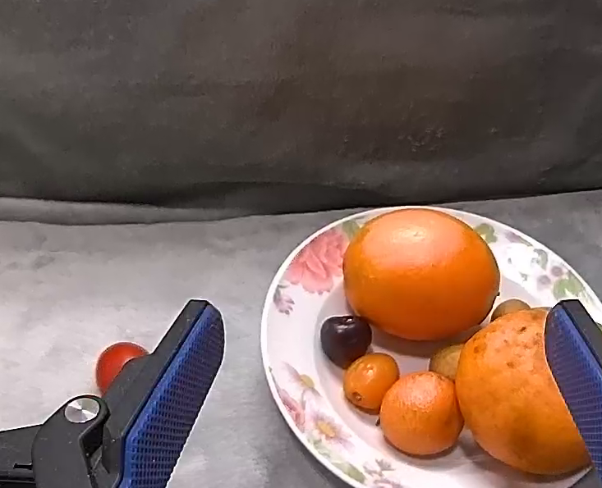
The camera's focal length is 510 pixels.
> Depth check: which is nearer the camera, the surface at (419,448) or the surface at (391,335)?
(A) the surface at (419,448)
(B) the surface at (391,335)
A
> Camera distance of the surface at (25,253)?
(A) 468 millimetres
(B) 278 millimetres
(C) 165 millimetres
B
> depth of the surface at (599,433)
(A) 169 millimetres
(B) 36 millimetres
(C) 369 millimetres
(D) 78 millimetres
D
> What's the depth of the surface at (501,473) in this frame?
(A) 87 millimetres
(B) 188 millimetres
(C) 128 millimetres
B
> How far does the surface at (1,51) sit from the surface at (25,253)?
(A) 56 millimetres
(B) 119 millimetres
B
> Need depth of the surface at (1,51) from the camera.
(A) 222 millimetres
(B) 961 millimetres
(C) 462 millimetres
A
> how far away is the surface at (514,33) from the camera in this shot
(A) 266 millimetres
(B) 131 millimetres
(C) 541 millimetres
A
